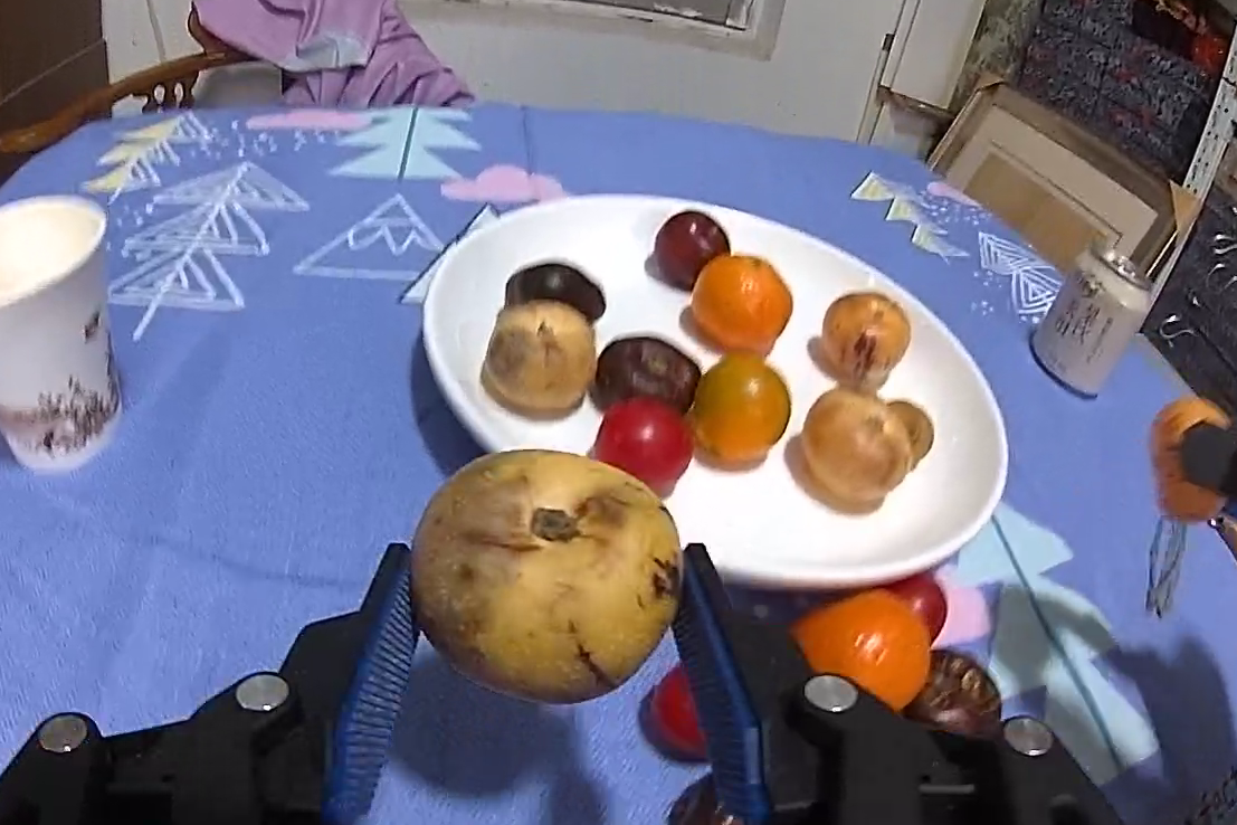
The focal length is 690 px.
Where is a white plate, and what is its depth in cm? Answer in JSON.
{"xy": [762, 532], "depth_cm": 23.3}
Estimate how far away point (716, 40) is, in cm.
129.1
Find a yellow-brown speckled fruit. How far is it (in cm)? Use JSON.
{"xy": [544, 562], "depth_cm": 10.4}
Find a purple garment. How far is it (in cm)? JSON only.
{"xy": [340, 37], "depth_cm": 90.5}
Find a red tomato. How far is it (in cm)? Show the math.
Location: (644, 436)
Endpoints: (603, 415), (690, 464)
Size in pixels = √((690 − 603)² + (464 − 415)²) = 100 px
Real size ≈ 3.4 cm
Depth = focal length × real size / size in pixels = 690 × 3.4 / 100 = 23.5 cm
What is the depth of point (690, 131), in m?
0.562
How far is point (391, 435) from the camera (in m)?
0.256
